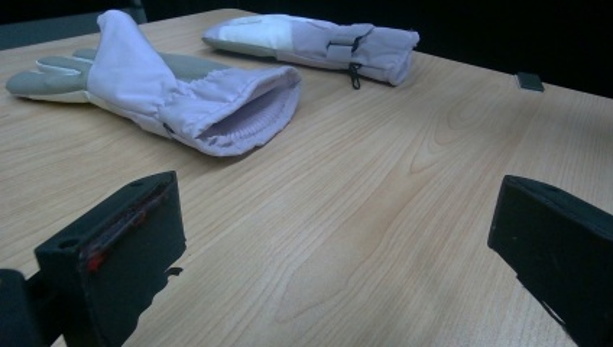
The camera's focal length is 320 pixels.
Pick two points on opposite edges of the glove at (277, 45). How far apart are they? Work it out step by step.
Actual size ≈ 23.5 cm
Opposite edges: (202, 37), (409, 61)
Size in pixels = √((409 - 202)² + (61 - 37)²) = 208 px
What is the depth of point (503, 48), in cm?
37.9
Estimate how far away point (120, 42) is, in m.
0.24
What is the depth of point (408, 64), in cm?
32.4
